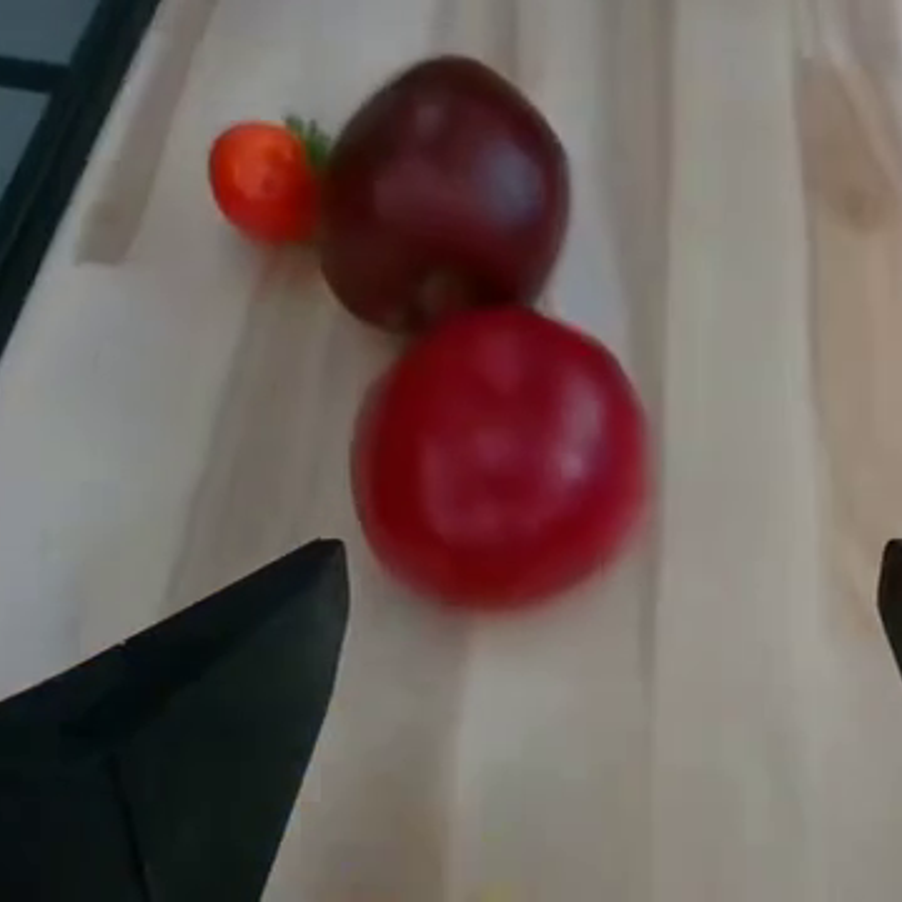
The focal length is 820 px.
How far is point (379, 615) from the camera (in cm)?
20.4
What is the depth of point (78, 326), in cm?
23.1
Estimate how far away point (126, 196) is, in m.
0.252
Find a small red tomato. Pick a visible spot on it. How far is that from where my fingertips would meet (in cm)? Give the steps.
Where the fingertips would meet: pixel (636, 584), depth ≈ 10.9 cm
Small red tomato: pixel (261, 174), depth ≈ 22.6 cm
Forward = object depth − fingertip depth = 22.6 − 10.9 = 11.7 cm
Right of the fingertips ≈ -9.3 cm
Down from the fingertips ≈ -9.4 cm
Total distance = √(forward² + right² + down²) = √(11.7² + (-9.3)² + (-9.4)²) = 17.7 cm
